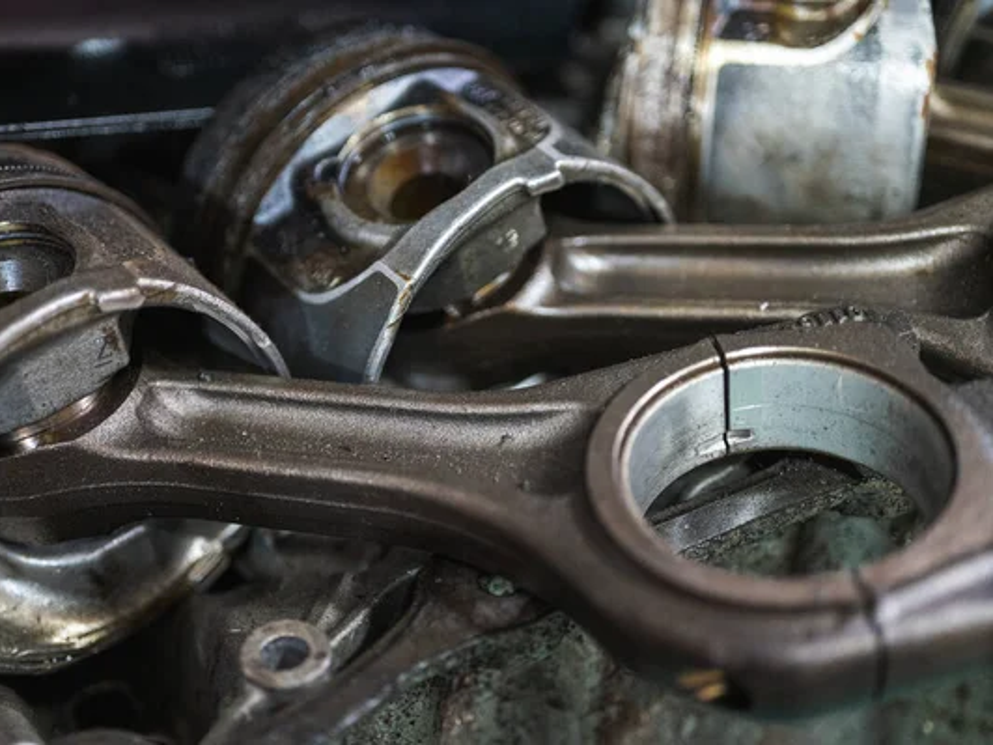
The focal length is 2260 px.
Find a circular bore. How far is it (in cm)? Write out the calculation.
Location: (760, 422)
Edge pixels: (588, 475), (947, 430)
Span in pixels = √((947 - 588)² + (475 - 430)²) = 362 px
Physical span ≈ 5.4 cm
Depth = focal length · physical span / span in pixels = 2260 · 5.4 / 362 = 33.7 cm
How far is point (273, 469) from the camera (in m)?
0.343
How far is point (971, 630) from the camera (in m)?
0.300
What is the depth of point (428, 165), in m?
0.395
